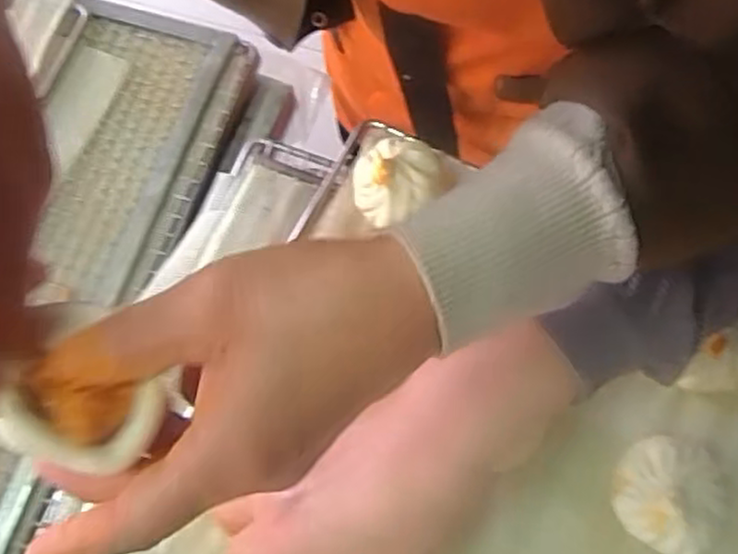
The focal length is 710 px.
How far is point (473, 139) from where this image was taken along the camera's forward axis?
0.52 meters

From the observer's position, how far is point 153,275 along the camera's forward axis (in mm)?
474

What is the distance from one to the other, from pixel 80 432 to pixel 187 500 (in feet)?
0.14

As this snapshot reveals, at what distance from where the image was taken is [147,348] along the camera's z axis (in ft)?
0.67

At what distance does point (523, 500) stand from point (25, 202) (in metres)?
0.30

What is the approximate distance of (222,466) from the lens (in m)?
0.20

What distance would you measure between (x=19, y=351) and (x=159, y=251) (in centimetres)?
26.4

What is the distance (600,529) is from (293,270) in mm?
266

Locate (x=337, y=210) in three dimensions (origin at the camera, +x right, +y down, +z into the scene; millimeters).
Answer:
(-20, -43, 445)

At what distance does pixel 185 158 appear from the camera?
1.627 feet

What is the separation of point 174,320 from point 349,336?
50mm

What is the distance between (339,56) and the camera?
614 millimetres

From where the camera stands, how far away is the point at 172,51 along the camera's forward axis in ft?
1.69

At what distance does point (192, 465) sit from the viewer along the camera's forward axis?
20.3cm

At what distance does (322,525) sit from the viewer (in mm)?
317

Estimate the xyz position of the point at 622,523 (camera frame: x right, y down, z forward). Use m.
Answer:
(0.127, 0.122, 0.362)

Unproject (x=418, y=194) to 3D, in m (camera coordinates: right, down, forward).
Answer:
(0.028, -0.049, 0.406)
